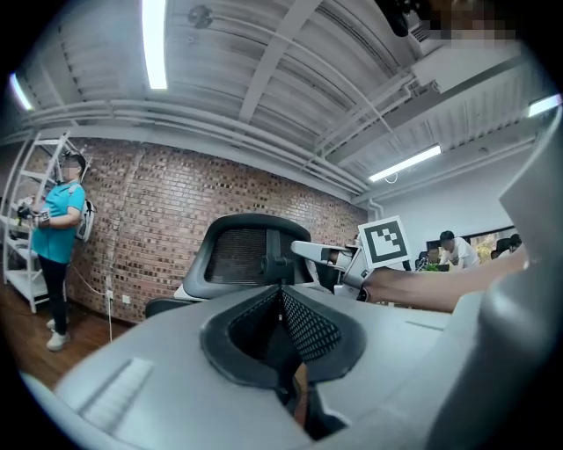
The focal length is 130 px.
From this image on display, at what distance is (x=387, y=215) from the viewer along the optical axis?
272.9cm

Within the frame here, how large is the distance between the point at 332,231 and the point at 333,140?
165.9 centimetres

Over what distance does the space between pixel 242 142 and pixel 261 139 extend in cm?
36.5

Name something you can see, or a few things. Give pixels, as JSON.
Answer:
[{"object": "chair", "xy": [242, 254]}]

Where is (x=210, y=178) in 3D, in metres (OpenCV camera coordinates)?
(-0.928, -0.593, 1.573)

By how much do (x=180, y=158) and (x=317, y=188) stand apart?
2.286 m

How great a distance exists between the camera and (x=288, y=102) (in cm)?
136.9

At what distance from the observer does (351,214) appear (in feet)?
9.595

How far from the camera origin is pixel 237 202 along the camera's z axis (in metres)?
1.707

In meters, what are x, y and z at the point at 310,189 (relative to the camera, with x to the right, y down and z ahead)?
(0.533, -0.645, 2.400)

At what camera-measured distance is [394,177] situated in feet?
7.318

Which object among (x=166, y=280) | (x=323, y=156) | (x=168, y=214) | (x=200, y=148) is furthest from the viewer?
(x=323, y=156)

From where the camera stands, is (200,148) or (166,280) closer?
(166,280)

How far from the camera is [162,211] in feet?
4.024

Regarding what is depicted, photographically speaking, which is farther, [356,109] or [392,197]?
[392,197]

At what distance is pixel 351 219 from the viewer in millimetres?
2887

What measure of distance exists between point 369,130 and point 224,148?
2.214 meters

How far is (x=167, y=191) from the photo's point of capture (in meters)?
1.283
